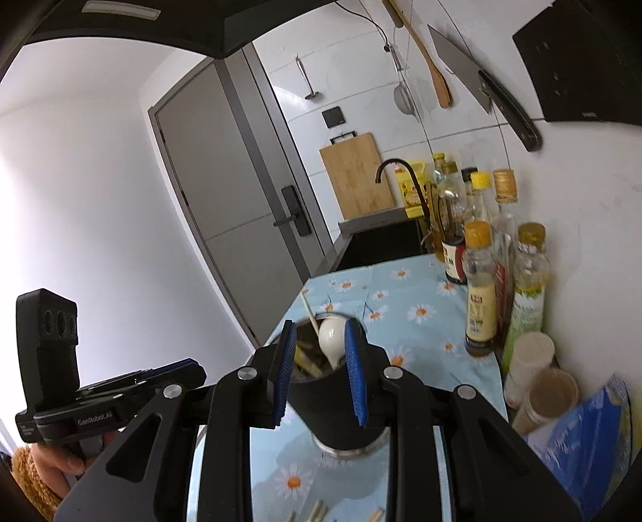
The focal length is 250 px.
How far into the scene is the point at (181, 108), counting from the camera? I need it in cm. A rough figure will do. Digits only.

114

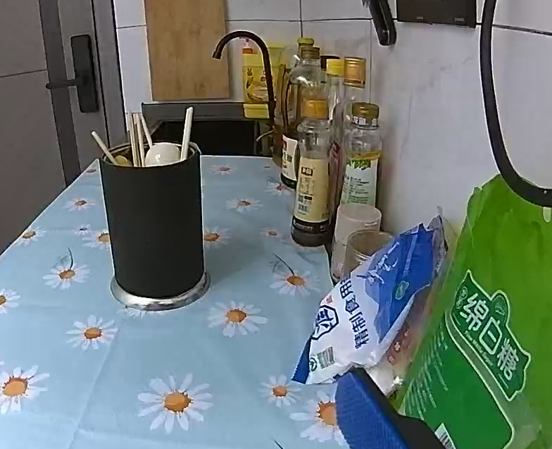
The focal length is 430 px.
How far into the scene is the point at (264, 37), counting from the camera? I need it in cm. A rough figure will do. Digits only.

130

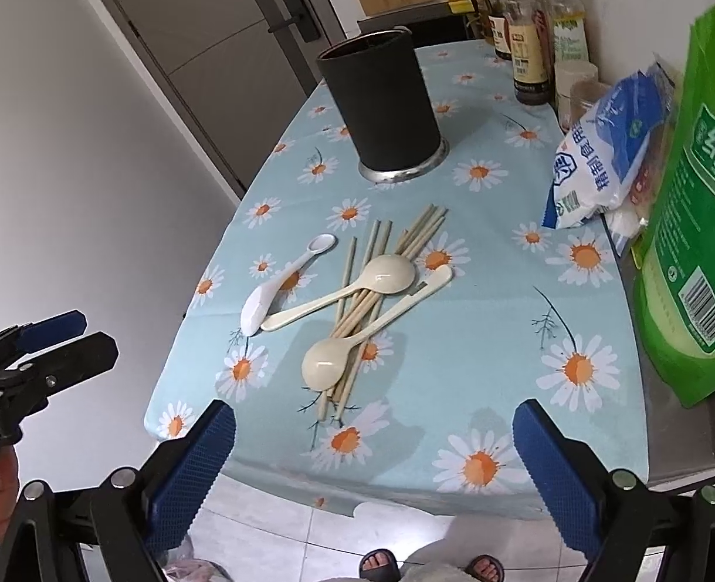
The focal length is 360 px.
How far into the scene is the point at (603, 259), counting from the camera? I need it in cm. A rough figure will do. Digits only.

25

